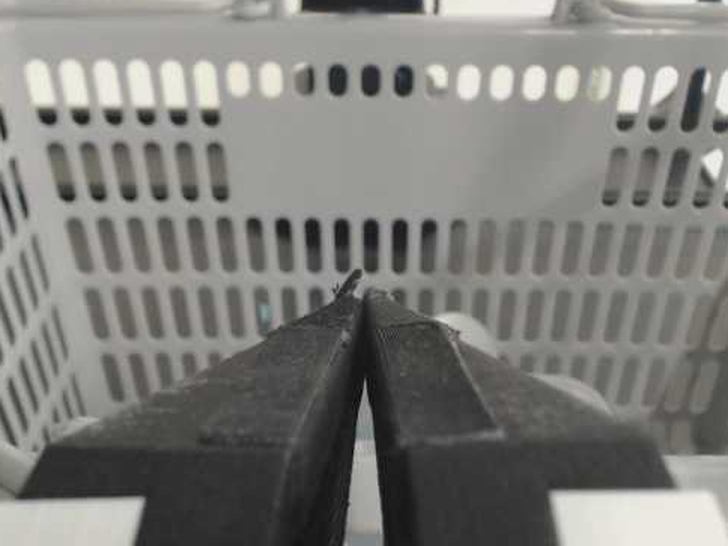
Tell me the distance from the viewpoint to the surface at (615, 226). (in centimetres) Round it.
The depth is 51cm.

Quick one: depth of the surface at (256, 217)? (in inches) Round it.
Roughly 20in from the viewpoint.

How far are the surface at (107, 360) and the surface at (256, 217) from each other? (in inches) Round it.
It comes to 5in.

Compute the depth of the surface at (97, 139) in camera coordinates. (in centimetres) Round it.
That's 49cm.

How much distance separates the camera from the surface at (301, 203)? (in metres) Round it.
It's about 0.50m away.

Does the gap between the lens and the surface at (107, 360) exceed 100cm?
Nope

